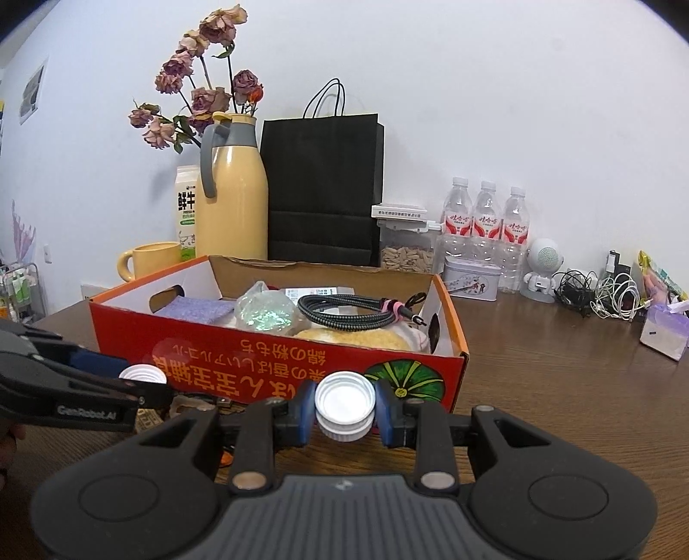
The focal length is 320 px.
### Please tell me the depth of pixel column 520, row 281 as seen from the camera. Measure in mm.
622 mm

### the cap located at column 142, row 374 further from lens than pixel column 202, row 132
no

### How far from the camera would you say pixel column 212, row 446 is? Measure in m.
0.077 m

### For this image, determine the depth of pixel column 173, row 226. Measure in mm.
823 mm

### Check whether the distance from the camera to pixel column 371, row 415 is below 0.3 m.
yes

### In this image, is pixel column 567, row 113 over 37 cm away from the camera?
yes

